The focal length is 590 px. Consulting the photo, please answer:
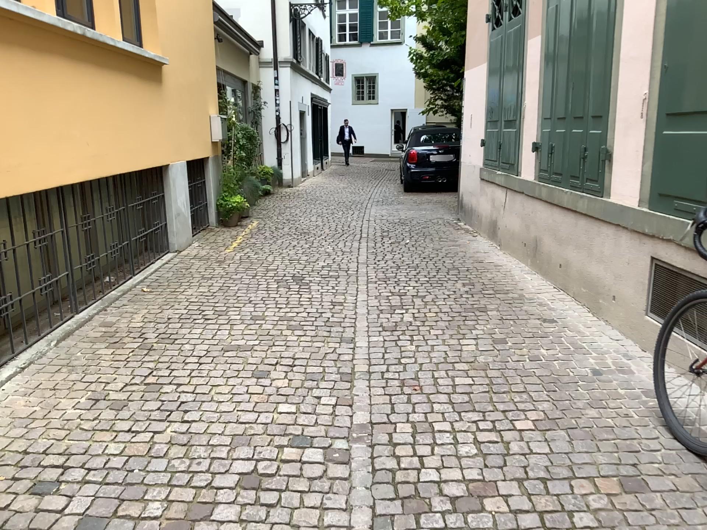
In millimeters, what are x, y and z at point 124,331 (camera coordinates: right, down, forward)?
(-1568, 464, 4133)

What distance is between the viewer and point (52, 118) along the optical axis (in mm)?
3857

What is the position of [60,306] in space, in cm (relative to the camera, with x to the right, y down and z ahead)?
(-213, 31, 436)

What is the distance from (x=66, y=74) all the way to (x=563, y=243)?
406 centimetres

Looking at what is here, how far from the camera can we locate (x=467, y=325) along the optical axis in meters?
4.24

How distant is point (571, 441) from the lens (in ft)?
8.75

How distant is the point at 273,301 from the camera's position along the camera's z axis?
16.1ft

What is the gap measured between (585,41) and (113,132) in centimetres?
386

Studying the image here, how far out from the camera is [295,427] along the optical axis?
2.87 meters

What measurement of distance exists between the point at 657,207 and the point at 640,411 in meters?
1.30

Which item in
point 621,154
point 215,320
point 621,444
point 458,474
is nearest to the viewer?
point 458,474

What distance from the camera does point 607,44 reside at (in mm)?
4066

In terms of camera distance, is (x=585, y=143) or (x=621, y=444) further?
(x=585, y=143)

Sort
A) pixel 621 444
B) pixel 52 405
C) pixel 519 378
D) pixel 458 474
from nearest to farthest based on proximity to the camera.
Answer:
pixel 458 474 → pixel 621 444 → pixel 52 405 → pixel 519 378

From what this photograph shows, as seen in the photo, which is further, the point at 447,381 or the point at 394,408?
the point at 447,381

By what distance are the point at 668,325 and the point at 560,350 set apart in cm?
100

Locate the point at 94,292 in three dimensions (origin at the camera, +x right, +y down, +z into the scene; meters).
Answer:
(-2.04, 0.22, 4.73)

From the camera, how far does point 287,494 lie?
2.35m

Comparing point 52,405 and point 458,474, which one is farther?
point 52,405

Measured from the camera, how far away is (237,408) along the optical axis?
3.05 metres

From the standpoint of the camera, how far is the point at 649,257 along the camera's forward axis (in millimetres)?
3582

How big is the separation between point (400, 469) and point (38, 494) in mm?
1454

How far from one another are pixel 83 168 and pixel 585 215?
3.81m
